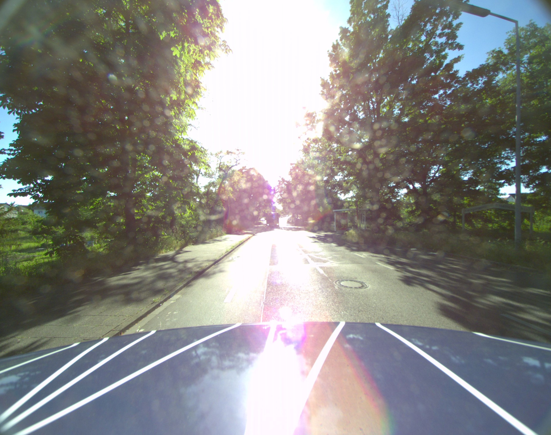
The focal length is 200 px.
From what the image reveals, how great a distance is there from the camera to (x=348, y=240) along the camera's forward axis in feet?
45.7

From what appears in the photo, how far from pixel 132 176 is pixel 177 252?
4.02 metres

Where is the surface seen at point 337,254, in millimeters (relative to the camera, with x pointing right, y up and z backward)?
(2951, -1753, -9614)

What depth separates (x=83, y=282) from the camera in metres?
5.26

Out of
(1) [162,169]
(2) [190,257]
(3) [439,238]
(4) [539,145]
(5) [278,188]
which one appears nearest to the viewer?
(1) [162,169]

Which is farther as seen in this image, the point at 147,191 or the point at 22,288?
the point at 147,191

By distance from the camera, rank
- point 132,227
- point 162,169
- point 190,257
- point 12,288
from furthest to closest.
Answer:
point 132,227
point 190,257
point 162,169
point 12,288

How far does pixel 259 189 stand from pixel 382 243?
33467 mm

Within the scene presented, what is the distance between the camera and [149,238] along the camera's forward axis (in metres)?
9.95

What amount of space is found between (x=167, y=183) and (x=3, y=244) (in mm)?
6868

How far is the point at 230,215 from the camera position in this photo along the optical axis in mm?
39824

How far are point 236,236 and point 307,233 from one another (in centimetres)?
846

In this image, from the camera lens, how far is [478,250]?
276 inches

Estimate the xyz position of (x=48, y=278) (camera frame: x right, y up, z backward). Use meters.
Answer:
(-5.58, -1.49, -4.88)

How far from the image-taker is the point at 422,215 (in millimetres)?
20731

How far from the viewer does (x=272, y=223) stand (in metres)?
39.8

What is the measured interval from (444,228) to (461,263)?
16664 mm

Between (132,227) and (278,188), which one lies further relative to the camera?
(278,188)

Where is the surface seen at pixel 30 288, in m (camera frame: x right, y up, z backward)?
(-5.25, -1.53, -4.25)

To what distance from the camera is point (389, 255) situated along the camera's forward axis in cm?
914

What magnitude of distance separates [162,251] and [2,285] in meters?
5.02

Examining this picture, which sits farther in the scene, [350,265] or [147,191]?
[147,191]

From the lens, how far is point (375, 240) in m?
12.0
